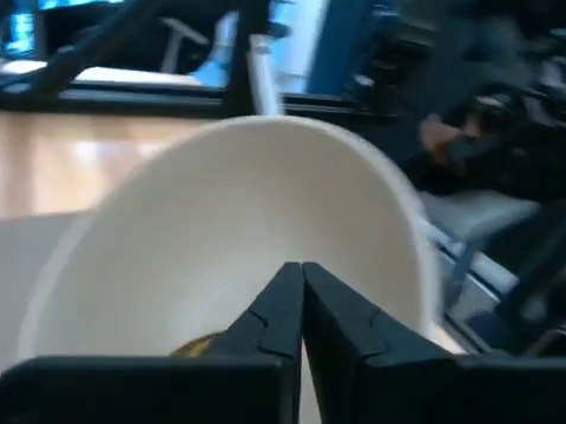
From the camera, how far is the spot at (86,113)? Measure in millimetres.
411 millimetres
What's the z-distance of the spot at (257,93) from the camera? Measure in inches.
18.2 inches
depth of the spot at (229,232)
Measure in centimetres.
18.0 centimetres
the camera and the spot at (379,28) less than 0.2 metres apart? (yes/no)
No
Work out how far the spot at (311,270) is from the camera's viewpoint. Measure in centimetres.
10.0 centimetres
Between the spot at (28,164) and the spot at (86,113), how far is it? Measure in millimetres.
126 millimetres
